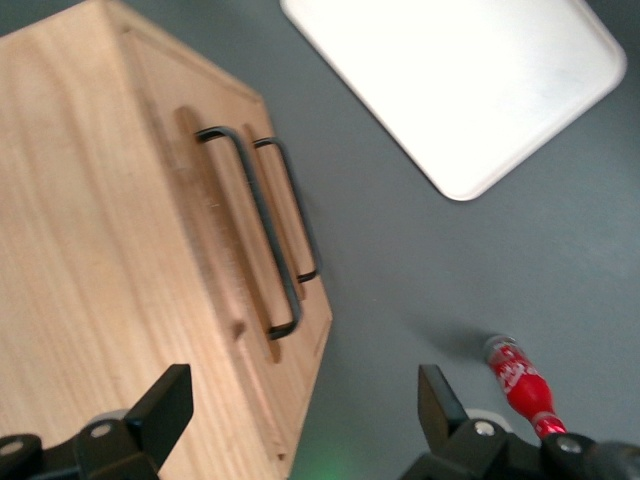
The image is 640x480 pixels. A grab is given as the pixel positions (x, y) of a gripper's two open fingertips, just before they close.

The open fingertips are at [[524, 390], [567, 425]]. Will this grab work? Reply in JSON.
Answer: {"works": true}

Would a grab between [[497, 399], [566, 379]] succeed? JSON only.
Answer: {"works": false, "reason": "misses"}

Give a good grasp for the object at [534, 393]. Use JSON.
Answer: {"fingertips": [[503, 416], [573, 398]]}

